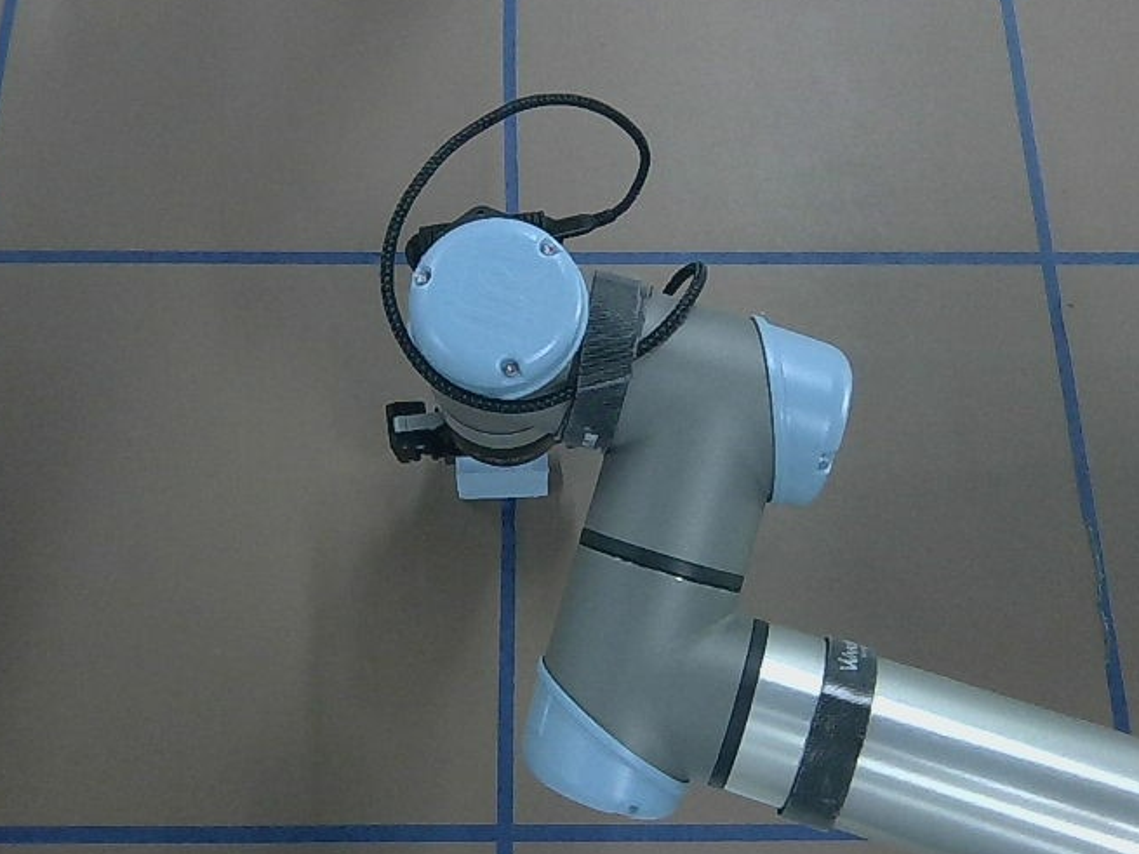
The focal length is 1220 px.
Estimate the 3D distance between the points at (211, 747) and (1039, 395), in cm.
61.3
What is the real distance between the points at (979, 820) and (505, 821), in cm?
35.3
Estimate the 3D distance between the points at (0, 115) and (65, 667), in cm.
43.1
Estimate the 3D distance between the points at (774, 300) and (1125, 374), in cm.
25.2
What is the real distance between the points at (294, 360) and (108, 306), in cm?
14.6
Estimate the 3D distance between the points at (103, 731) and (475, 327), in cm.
44.5
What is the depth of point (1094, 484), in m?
0.84
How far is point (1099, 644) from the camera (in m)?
0.80
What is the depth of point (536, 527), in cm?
82.6
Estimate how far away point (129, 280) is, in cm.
89.1
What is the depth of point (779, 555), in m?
0.82
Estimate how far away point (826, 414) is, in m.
0.51
